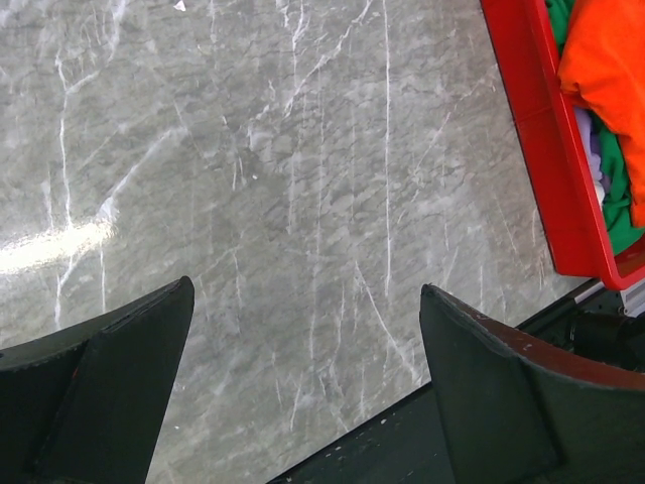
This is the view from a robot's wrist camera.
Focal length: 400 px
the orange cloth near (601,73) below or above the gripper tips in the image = above
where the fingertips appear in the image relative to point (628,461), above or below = above
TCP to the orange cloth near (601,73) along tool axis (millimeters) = 296
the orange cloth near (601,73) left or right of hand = right
